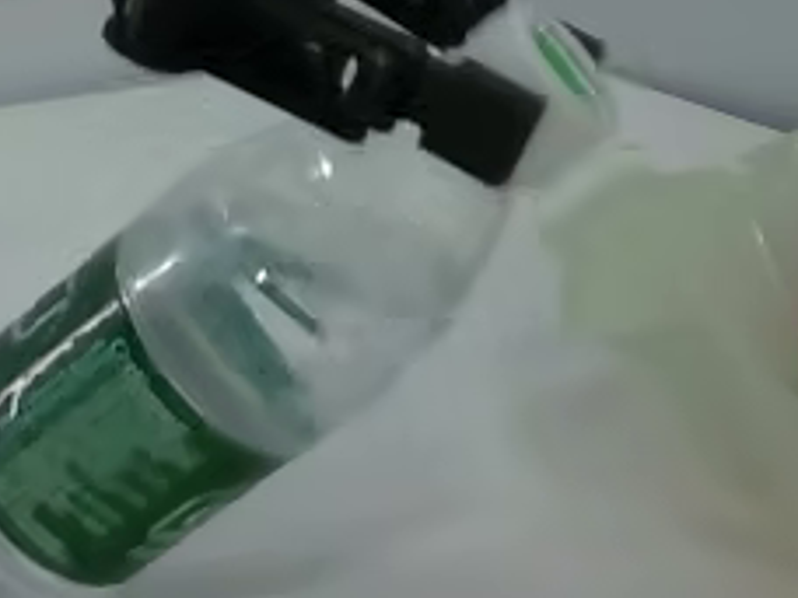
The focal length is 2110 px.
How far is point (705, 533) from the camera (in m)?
0.506
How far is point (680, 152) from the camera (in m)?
0.836
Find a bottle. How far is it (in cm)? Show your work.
Location: (295, 271)
Edge pixels: (101, 252), (278, 468)
Size in the image = sqrt((278 - 101)^2 + (468 - 252)^2) = 279 px
Physical size ≈ 5.9 cm
Depth = focal length * physical size / size in the image = 2110 * 5.9 / 279 = 44.6 cm
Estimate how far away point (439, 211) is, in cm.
42.2
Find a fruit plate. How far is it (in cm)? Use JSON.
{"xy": [691, 267], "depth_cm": 59.0}
